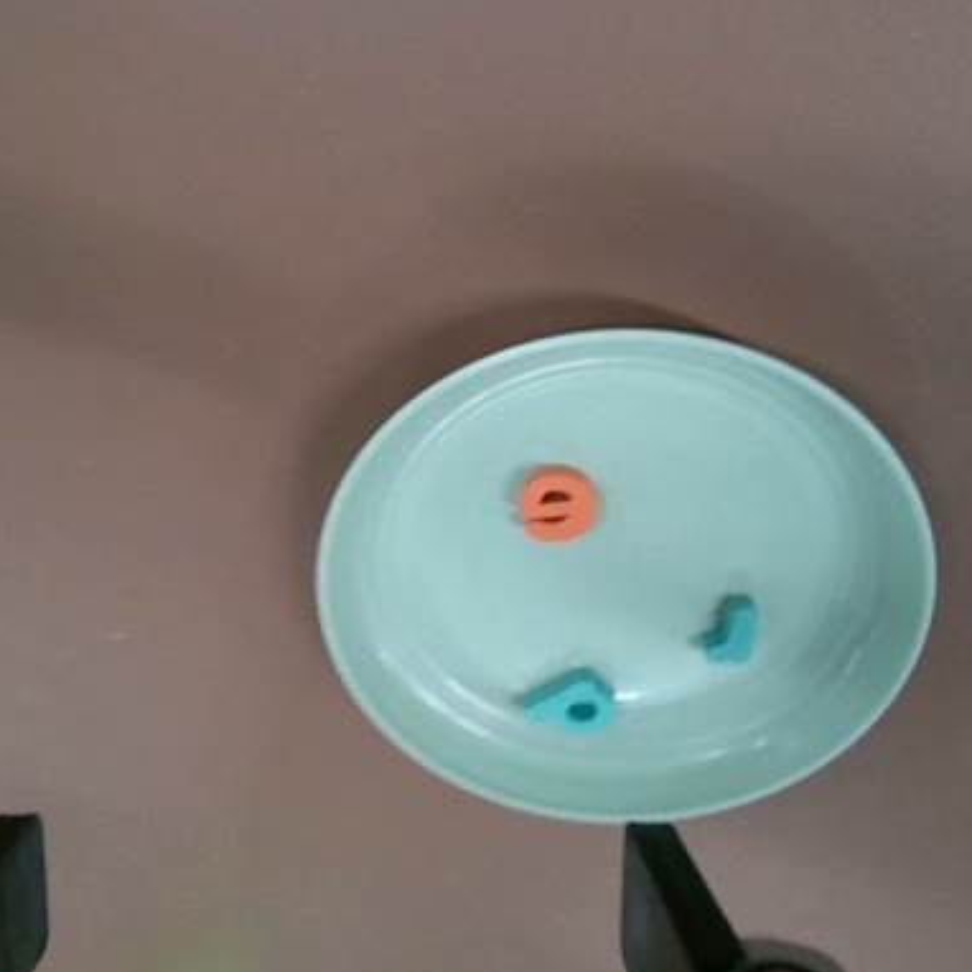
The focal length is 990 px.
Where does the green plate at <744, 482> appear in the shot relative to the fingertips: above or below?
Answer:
In the shot, the green plate at <744, 482> is above the fingertips.
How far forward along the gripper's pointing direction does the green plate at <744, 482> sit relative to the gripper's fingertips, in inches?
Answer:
It's 6.2 inches.
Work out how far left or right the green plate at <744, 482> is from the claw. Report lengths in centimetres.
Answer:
12.1 centimetres right, approximately.
